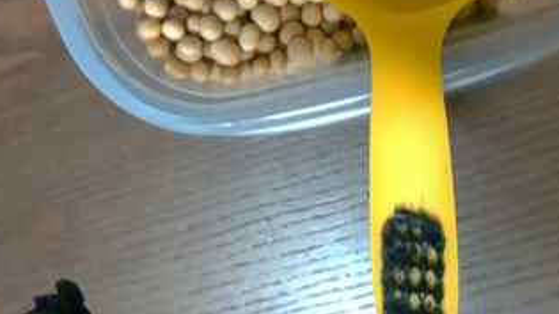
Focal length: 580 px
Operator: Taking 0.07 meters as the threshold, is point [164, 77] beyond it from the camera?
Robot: Yep
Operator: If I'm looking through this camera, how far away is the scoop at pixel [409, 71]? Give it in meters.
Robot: Around 0.13 meters.
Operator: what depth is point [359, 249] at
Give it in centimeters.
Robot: About 23 centimeters.
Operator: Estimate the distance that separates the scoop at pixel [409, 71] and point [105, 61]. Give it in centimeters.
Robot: My estimate is 8 centimeters.
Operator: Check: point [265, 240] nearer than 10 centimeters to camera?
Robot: Nope
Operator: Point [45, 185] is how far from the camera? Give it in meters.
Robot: Depth: 0.25 meters.
